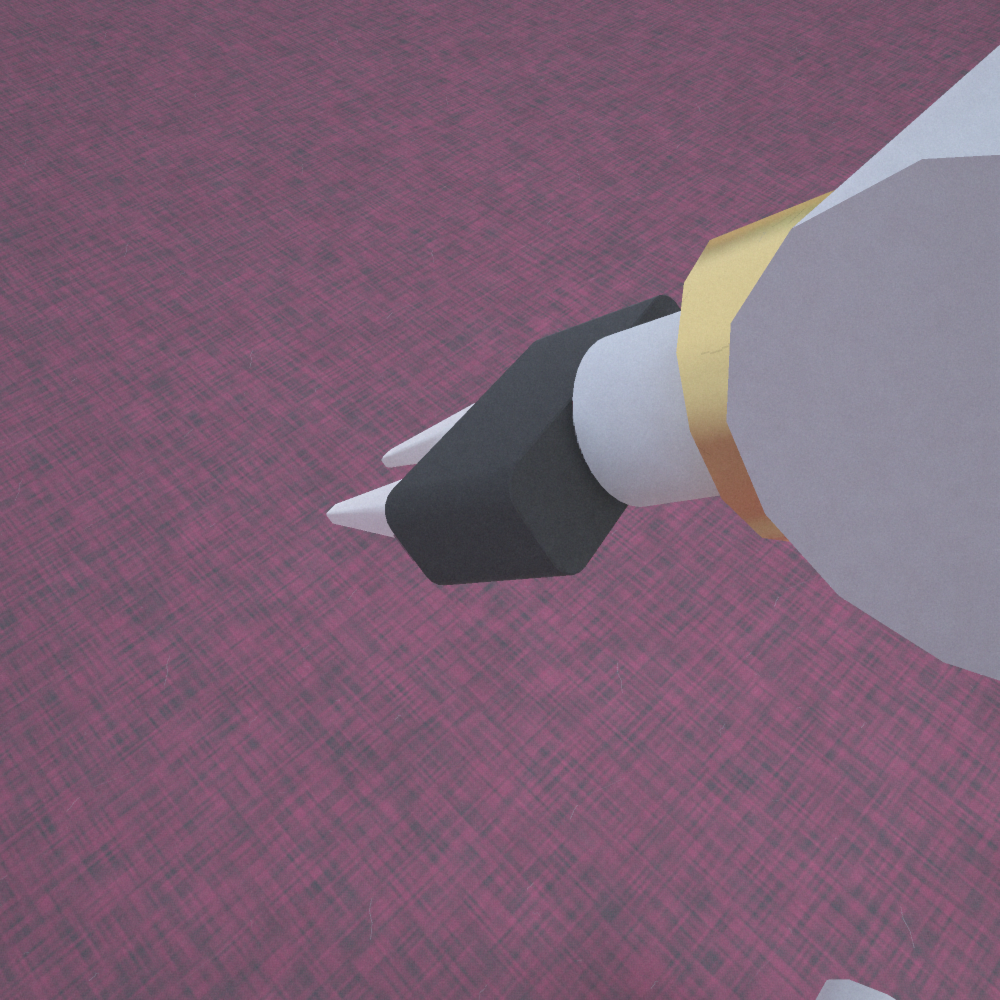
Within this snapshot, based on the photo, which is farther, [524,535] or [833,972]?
[833,972]

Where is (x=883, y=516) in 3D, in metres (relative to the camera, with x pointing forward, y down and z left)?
(0.154, 0.003, -0.068)

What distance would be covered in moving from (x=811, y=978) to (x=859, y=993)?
0.492 feet

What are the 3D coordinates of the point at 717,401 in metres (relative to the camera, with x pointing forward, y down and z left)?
(0.178, -0.020, -0.044)

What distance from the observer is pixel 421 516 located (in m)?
0.237

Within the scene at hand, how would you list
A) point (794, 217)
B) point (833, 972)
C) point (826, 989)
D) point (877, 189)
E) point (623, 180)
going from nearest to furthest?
point (877, 189), point (794, 217), point (826, 989), point (833, 972), point (623, 180)

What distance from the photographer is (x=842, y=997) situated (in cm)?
43.3

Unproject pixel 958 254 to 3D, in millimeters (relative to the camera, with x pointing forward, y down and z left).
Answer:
(118, -33, -62)

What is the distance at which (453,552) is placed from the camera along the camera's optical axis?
0.239m

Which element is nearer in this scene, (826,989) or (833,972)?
(826,989)

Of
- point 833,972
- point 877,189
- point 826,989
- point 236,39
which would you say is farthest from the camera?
point 236,39

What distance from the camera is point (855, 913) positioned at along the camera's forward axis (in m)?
0.587

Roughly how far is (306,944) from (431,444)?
0.410m

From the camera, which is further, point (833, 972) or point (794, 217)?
point (833, 972)

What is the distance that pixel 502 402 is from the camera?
0.854 ft

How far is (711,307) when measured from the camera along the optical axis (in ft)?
0.591

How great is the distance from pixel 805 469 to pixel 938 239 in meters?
0.051

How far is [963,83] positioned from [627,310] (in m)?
0.121

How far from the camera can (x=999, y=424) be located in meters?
0.129

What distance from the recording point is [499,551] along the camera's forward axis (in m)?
0.227

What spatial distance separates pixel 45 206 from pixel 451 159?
0.507m

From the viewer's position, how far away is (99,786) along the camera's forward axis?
63.1cm

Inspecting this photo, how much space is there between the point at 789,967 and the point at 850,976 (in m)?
0.039
